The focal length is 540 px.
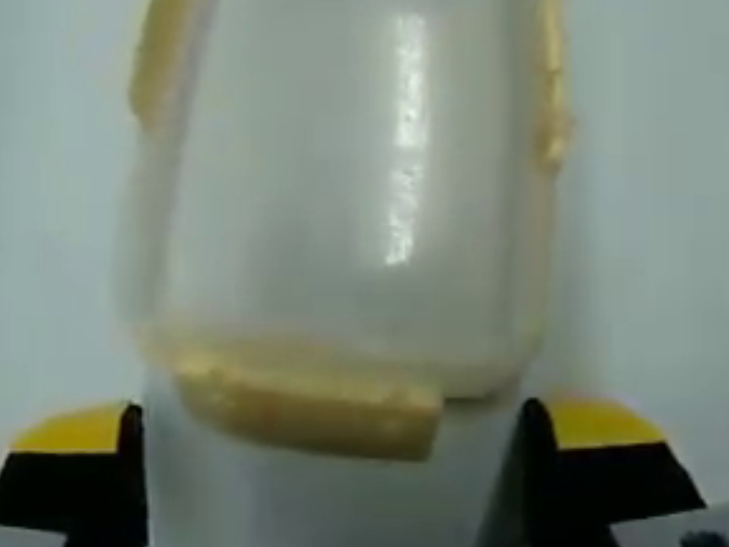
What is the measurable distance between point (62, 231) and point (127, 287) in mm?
29

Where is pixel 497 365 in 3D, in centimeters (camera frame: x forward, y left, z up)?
(13.4, -3.4, -2.4)

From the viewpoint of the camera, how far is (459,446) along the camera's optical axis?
0.440ft

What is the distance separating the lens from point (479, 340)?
135mm

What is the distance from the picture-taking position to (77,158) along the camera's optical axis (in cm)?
14.4

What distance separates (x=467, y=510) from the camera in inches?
5.24

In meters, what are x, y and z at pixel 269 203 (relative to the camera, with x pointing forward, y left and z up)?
(0.139, 0.025, 0.018)

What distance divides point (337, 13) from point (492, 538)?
15.4 centimetres

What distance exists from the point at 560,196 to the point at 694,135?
0.05m

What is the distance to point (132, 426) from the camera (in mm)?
100

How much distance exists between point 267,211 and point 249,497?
0.08m

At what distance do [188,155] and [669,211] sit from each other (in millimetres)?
136

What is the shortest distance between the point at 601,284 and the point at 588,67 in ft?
0.20

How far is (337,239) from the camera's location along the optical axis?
0.14 m

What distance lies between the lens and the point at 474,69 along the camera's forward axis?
0.454ft

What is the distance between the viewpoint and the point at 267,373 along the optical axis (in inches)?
5.38

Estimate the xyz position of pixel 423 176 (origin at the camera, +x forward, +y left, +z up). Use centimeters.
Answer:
(13.8, -1.6, 2.5)

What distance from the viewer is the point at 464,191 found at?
0.14 m
